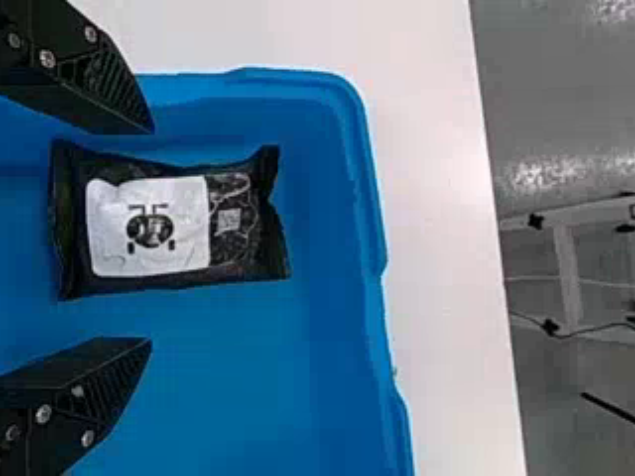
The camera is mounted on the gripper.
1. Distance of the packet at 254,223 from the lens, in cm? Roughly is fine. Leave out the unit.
26
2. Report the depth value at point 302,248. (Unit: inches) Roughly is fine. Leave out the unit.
12
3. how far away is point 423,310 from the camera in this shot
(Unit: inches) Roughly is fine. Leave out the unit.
15
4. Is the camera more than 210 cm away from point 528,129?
No.
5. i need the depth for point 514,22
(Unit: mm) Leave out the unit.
1627
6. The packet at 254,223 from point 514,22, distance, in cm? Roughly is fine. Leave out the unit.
177
